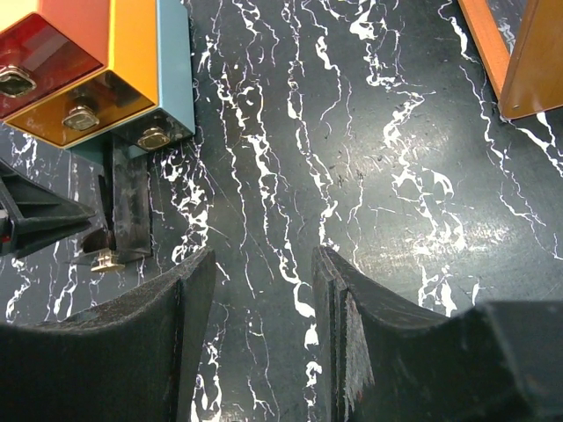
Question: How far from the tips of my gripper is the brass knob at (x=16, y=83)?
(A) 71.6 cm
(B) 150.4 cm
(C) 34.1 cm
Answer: C

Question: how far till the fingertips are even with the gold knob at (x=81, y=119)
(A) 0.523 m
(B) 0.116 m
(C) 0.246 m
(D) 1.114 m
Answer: C

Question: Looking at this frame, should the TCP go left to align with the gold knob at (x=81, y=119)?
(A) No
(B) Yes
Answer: B

